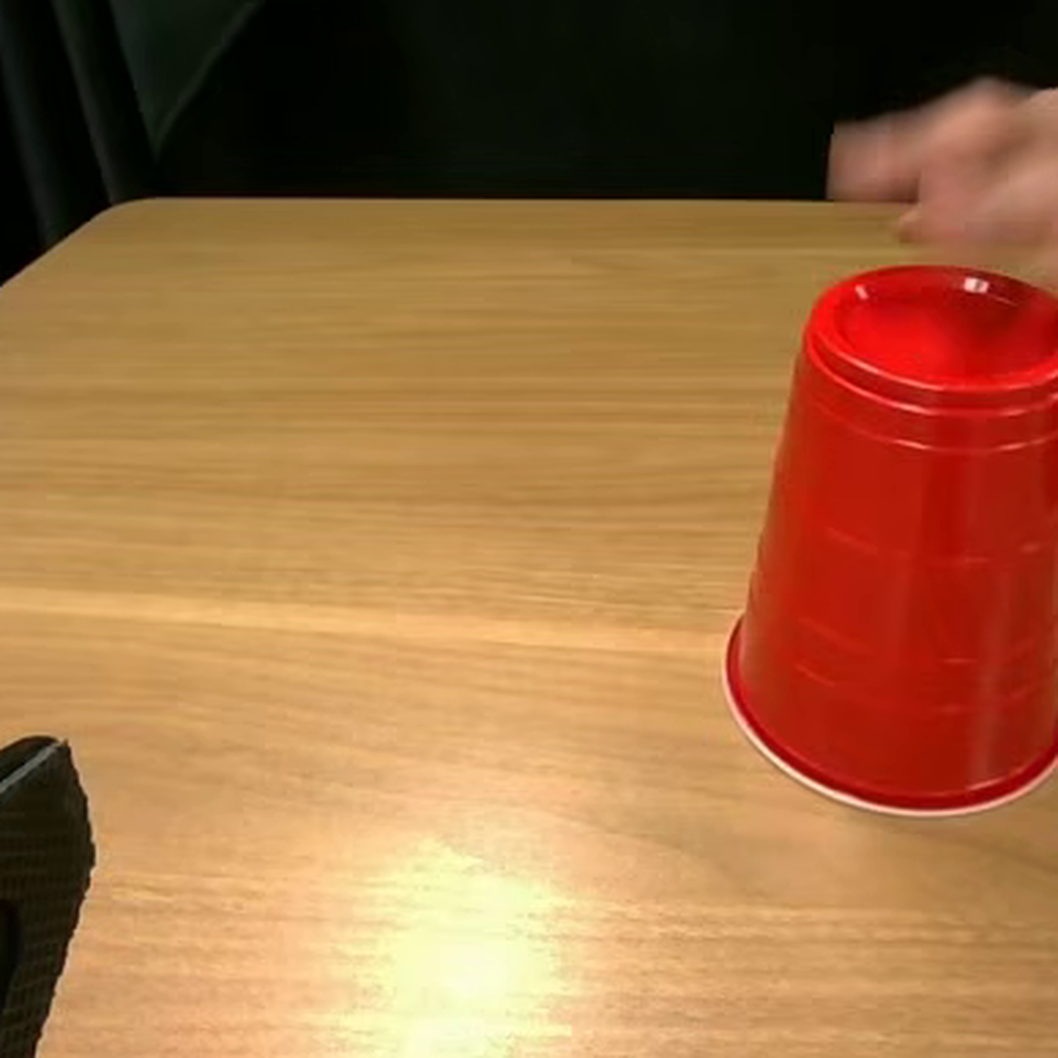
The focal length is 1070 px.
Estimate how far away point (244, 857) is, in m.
0.263
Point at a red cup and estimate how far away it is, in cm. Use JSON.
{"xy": [895, 646], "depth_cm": 24.7}
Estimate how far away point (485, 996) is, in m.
0.231
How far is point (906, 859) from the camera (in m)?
0.253
